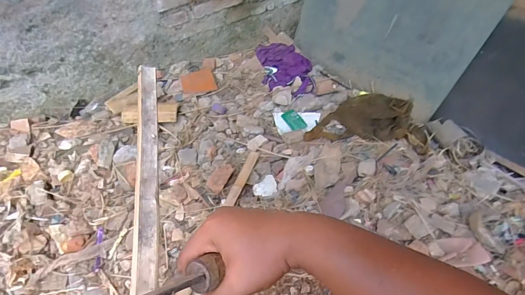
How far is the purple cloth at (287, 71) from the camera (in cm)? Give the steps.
Edge pixels: (260, 64), (312, 64)
Actual size ≈ 21.3 cm
Size in the image = 312 − 260 = 52 px
Focal length ≈ 320 px
Distance = focal length × actual size / size in the image = 320 × 21.3 / 52 = 131.1 cm
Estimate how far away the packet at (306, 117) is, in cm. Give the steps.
Edge pixels: (273, 119), (319, 119)
Actual size ≈ 16.0 cm
Size in the image = 319 − 273 = 46 px
Distance = focal length × actual size / size in the image = 320 × 16.0 / 46 = 111.3 cm
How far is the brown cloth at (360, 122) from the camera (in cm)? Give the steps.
Edge pixels: (304, 133), (428, 148)
Actual size ≈ 41.8 cm
Size in the image = √((428 − 304)² + (148 − 133)²) = 125 px
Distance = focal length × actual size / size in the image = 320 × 41.8 / 125 = 107.0 cm
